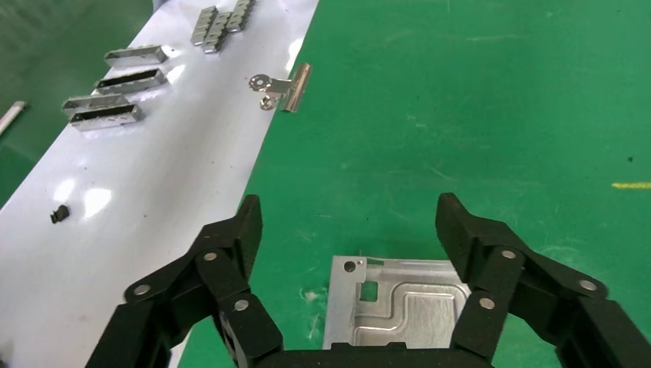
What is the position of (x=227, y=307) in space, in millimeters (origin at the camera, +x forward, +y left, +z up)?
(90, 27, -33)

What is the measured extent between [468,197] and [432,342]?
121 millimetres

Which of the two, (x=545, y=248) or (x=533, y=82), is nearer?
(x=545, y=248)

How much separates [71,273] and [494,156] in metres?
0.52

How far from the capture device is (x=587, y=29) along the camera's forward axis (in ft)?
1.11

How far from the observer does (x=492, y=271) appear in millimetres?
102

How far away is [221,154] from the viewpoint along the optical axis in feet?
1.60

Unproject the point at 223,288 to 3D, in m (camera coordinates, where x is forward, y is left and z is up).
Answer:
(0.098, 0.030, -0.030)

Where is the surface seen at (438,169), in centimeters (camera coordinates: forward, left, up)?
(28.3, -9.5, 1.6)

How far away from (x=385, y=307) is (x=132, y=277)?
351 millimetres

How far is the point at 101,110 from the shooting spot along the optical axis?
559 mm

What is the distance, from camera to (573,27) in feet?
1.12

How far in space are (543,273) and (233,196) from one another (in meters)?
0.39

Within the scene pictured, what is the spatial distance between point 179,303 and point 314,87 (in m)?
0.30

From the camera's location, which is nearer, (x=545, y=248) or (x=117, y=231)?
(x=545, y=248)

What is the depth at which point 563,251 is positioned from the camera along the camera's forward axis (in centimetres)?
23.2

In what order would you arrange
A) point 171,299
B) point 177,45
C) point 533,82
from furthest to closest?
point 177,45 → point 533,82 → point 171,299

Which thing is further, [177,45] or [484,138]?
[177,45]

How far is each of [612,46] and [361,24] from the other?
0.846 ft

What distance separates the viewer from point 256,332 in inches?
3.24

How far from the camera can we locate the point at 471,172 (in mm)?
276

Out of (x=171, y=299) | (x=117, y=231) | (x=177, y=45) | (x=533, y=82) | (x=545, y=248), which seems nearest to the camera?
(x=171, y=299)

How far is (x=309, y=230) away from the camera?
10.75 inches
